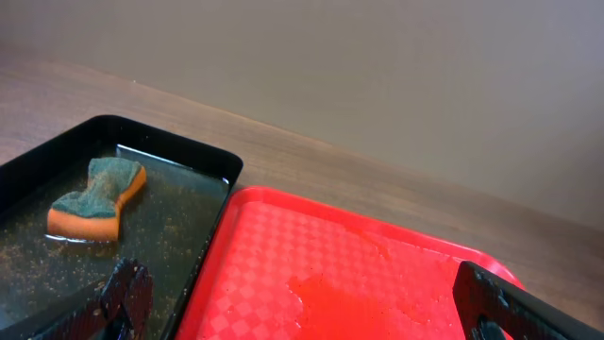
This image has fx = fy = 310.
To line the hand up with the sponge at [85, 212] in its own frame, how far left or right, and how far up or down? left by 18.3 cm, down by 7.2 cm
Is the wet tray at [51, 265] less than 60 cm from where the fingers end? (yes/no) yes
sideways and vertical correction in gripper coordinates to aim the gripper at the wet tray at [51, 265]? left by 19.8 cm, down by 10.0 cm
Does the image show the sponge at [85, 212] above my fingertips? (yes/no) yes
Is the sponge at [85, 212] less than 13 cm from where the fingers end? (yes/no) no
